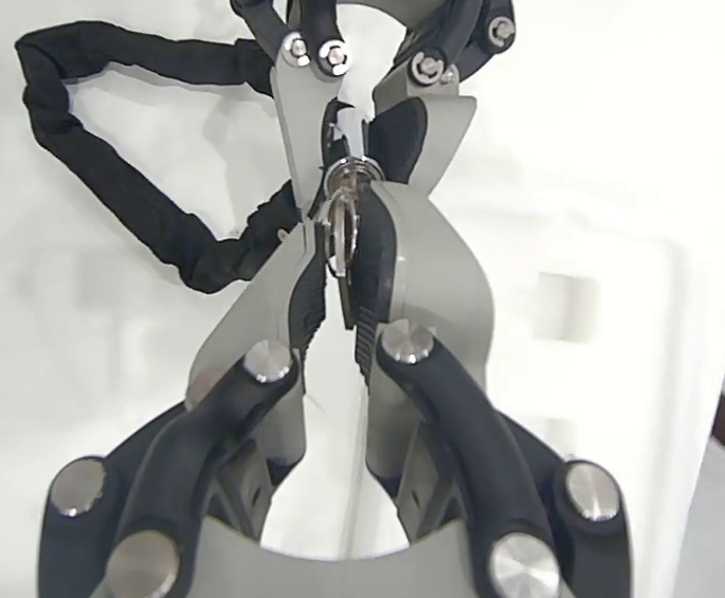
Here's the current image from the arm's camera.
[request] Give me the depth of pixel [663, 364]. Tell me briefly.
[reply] Maybe 32.8 centimetres.
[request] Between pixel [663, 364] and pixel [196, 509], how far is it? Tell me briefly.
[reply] ~33.4 centimetres
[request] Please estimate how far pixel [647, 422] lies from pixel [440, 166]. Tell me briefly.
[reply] Roughly 26.9 centimetres in a straight line.
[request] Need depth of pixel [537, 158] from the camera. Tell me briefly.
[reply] The depth is 33.1 centimetres.
